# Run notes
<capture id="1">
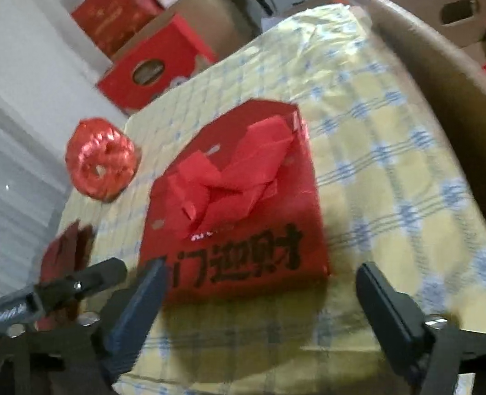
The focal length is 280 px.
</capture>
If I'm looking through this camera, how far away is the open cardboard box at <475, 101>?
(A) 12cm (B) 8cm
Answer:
A
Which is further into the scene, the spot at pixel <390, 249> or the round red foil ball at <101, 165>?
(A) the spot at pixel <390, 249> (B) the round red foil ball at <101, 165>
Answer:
B
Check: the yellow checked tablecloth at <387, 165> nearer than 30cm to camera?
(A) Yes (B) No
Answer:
A
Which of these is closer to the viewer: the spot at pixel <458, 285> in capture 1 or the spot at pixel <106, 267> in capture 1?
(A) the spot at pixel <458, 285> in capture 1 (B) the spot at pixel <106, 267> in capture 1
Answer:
A
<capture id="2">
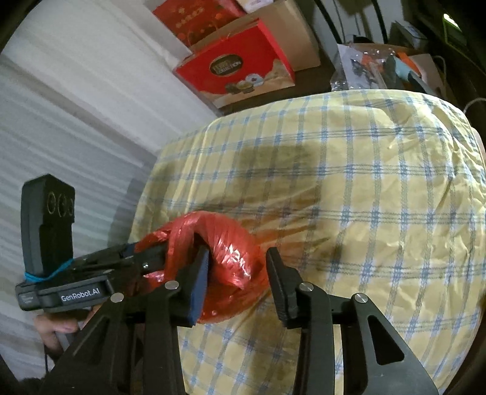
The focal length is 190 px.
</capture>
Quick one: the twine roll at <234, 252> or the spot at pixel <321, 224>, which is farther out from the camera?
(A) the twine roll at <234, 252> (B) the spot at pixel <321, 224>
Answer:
B
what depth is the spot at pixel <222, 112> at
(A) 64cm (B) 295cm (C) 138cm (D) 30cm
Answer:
A
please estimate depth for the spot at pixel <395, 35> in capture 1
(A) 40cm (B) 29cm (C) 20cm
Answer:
C
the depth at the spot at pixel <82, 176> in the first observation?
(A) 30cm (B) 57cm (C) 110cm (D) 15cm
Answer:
A
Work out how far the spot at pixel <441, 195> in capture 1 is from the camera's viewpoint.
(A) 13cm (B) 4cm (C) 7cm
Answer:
A
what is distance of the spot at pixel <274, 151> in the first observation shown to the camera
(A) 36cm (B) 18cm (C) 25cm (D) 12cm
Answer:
B
